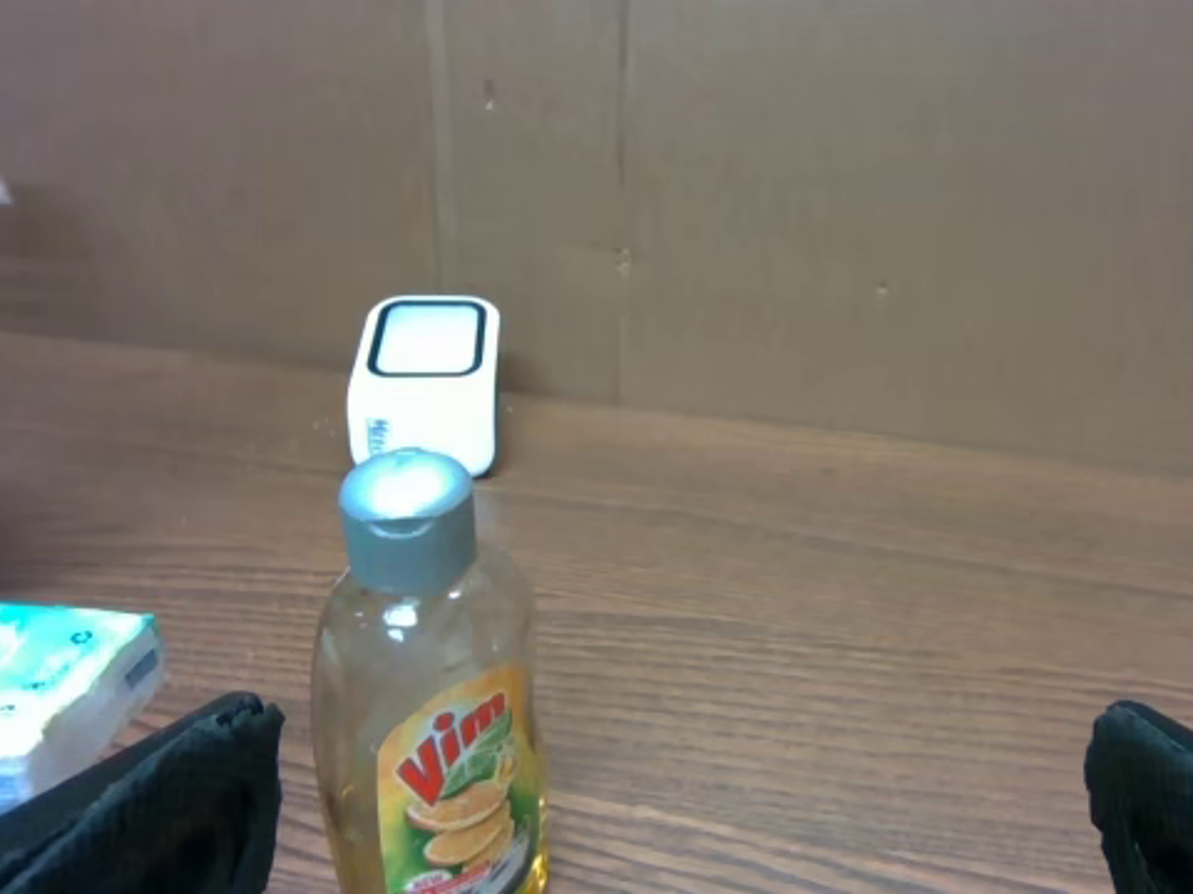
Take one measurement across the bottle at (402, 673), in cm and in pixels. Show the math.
True size ≈ 5.5 cm
Endpoints: (314, 677), (530, 669)
Size in the image = √((530 - 314)² + (677 - 669)²) = 216 px
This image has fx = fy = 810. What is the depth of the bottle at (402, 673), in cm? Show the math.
Distance = focal length × true size / size in the image = 810 × 5.5 / 216 = 20.6 cm
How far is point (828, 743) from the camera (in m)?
0.340
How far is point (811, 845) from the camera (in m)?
0.294
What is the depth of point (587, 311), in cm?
63.0
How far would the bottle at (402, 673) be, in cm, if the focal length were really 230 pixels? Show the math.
Distance = focal length × true size / size in the image = 230 × 5.5 / 216 = 5.9 cm
